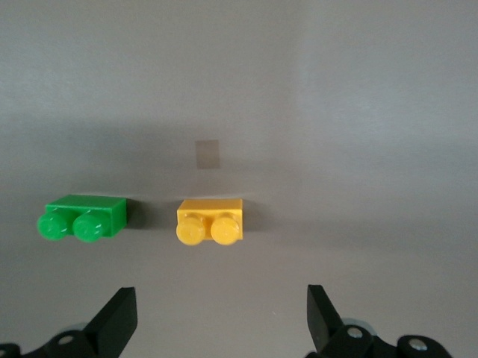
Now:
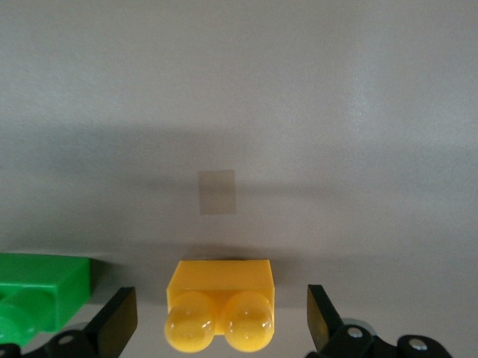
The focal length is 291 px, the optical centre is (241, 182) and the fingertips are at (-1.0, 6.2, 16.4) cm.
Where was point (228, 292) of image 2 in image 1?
[214, 213]
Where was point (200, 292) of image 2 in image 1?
[197, 213]
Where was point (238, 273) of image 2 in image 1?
[221, 204]
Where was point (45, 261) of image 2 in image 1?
[99, 199]
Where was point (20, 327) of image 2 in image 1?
[94, 226]
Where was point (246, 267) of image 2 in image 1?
[226, 202]
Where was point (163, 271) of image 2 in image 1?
[174, 206]
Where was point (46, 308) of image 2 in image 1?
[106, 220]
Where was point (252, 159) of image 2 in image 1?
[230, 134]
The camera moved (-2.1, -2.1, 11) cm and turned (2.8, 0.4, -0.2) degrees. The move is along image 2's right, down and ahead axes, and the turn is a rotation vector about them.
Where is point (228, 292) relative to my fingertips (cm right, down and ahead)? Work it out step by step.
Match in image 1: (214, 213)
Lens distortion: small
With the camera's turn undone = (214, 213) rotated by (-2.8, -0.4, 0.2) degrees = (212, 227)
Disparity in y = 227 - 292 = -65 px
Pixels from centre = 227 - 182 = 45 px
Depth = (focal length · move down - pixels from centre · move ahead) / disparity = (291 · (-2.1) - 45 · 11) / (-65) = (-611.1 - 495) / (-65) = -1106.1 / (-65) = 17.0 cm
Right of the camera = (x - centre x) · depth / focal length = (228 - 241) · 17.0 / 291 = -0.8 cm
Down from the camera = (y - centre y) · depth / focal length = (292 - 182) · 17.0 / 291 = 6.4 cm
From the fingertips = (right, down, depth) - fingertips = (-0.8, 6.4, 17.0) - (-1.0, 6.2, 16.4) = (0.2, 0.2, 0.6) cm
Between the fingers? maybe
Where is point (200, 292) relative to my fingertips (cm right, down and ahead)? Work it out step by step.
Match in image 1: (197, 213)
Lens distortion: small
With the camera's turn undone = (197, 213) rotated by (-2.8, -0.4, 0.2) degrees = (194, 227)
Disparity in y = 227 - 292 = -65 px
Pixels from centre = 227 - 182 = 45 px
Depth = (focal length · move down - pixels from centre · move ahead) / disparity = (291 · (-2.1) - 45 · 11) / (-65) = (-611.1 - 495) / (-65) = -1106.1 / (-65) = 17.0 cm
Right of the camera = (x - centre x) · depth / focal length = (200 - 241) · 17.0 / 291 = -2.4 cm
Down from the camera = (y - centre y) · depth / focal length = (292 - 182) · 17.0 / 291 = 6.4 cm
From the fingertips = (right, down, depth) - fingertips = (-2.4, 6.4, 17.0) - (-1.0, 6.2, 16.4) = (-1.4, 0.2, 0.6) cm
Between the fingers? maybe
